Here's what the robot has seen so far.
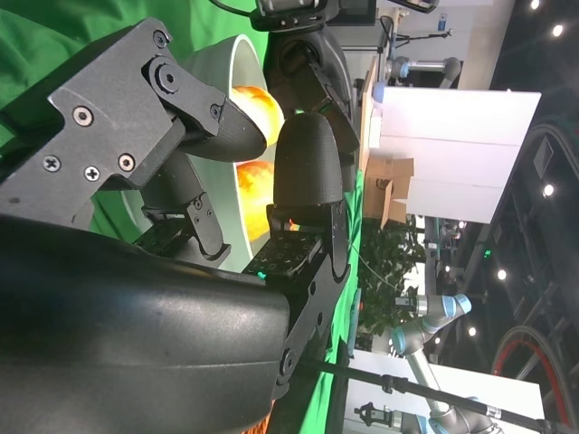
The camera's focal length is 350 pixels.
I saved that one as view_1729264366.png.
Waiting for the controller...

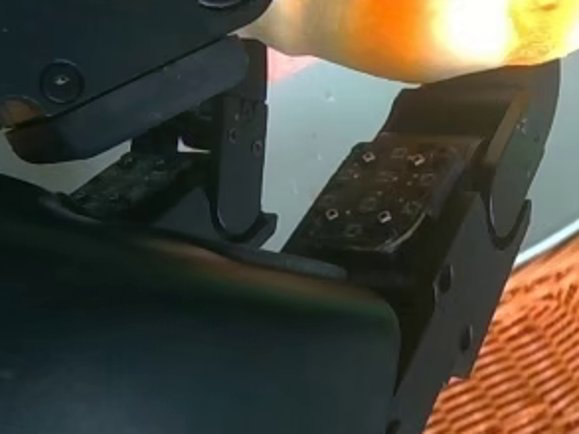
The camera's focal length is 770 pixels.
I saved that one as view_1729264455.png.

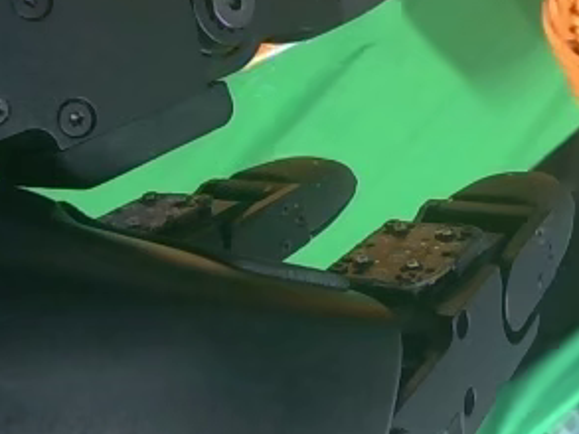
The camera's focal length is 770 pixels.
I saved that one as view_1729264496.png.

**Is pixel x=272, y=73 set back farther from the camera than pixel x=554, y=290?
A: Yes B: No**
B

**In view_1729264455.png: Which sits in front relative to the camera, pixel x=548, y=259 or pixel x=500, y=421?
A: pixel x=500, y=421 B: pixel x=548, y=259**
B

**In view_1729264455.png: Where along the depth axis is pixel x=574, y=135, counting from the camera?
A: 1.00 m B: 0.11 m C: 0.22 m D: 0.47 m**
C

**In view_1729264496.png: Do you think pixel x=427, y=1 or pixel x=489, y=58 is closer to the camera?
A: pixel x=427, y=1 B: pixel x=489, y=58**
A

